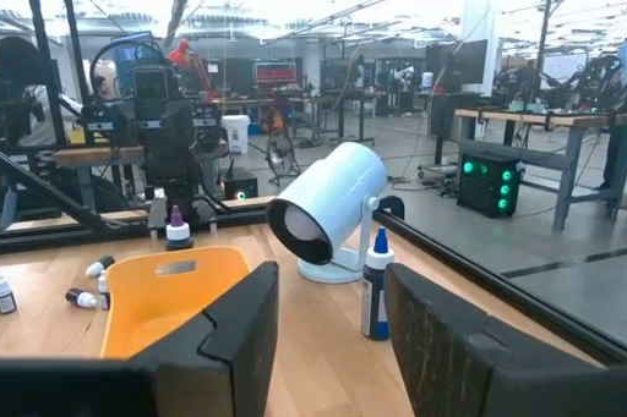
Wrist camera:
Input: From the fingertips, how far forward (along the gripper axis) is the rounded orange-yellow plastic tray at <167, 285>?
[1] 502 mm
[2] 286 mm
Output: [2]
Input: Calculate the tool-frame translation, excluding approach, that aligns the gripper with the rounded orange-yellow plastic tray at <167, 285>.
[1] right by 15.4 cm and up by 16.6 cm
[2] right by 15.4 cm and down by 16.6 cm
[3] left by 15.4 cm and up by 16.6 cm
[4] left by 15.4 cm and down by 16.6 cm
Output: [4]
